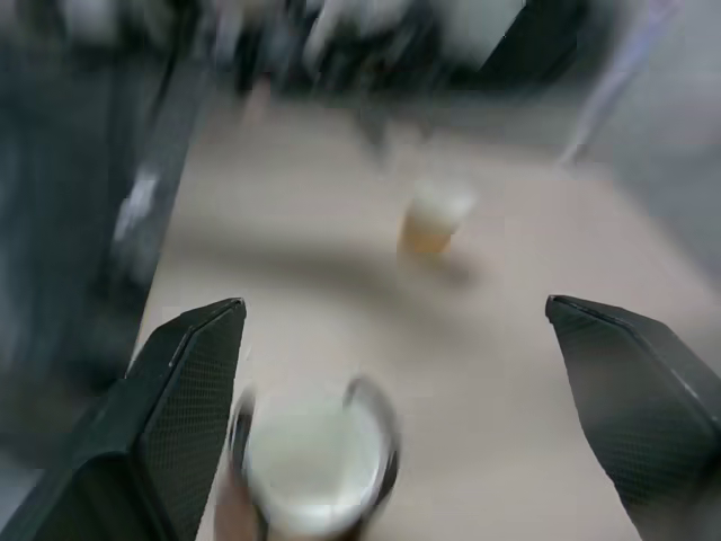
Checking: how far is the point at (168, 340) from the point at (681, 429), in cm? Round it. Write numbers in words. Eight centimetres.
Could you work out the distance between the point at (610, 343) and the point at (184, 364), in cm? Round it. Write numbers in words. Seven centimetres.
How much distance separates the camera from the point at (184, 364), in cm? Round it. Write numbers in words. Seven centimetres.
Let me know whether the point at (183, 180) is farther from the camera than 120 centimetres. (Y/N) N.
